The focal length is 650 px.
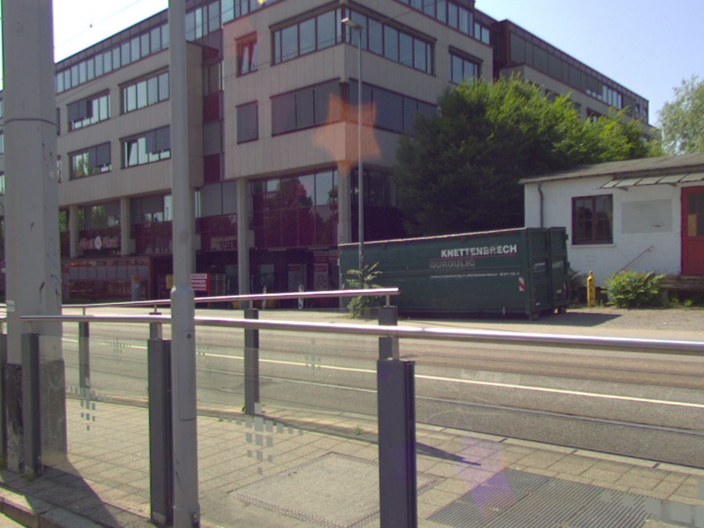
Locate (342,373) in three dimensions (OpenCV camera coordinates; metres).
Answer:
(-0.14, 1.57, 9.43)

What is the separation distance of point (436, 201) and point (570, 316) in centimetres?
809

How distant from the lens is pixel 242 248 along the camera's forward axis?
3530 centimetres

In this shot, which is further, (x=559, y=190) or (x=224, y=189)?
(x=224, y=189)

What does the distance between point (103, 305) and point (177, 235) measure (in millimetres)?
43023

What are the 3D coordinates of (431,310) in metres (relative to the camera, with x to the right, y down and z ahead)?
(2.43, 1.38, 19.93)

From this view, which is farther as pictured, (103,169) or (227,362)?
(103,169)

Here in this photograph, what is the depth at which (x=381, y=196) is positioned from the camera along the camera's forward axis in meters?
33.9

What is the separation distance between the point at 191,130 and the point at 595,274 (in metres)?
20.9

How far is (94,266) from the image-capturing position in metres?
43.5

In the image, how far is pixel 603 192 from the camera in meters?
21.7

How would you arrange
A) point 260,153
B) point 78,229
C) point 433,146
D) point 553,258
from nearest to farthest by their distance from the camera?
1. point 553,258
2. point 433,146
3. point 260,153
4. point 78,229

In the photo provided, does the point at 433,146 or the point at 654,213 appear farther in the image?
the point at 433,146

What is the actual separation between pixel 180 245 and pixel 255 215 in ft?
109

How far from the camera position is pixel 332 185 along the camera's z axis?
36.8 m

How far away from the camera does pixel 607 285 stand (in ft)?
70.7

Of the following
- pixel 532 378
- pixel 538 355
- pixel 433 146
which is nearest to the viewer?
pixel 532 378

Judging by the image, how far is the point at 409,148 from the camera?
26.6 m

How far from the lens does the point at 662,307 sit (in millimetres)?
19245

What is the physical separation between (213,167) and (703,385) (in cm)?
3360

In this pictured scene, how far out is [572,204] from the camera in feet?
73.5

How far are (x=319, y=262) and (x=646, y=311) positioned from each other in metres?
22.8

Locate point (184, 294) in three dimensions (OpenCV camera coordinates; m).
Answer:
(-0.75, 0.13, 2.89)
